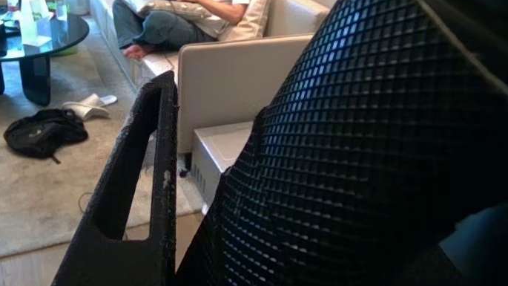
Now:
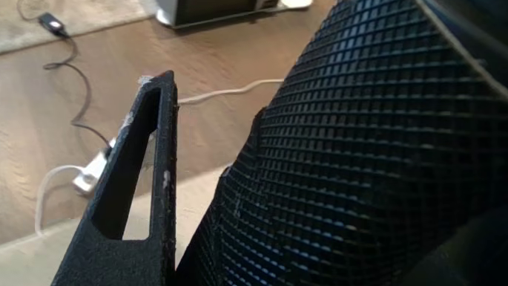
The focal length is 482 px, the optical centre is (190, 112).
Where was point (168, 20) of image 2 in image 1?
hidden
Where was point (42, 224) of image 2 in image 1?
out of view
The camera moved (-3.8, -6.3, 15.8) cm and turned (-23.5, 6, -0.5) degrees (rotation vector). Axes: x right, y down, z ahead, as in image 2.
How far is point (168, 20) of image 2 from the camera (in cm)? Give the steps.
In image 1: hidden, so can't triangulate
Estimated depth ≈ 181.4 cm
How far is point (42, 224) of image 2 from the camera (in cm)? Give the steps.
In image 1: out of view, so can't triangulate
Estimated depth ≈ 133.4 cm
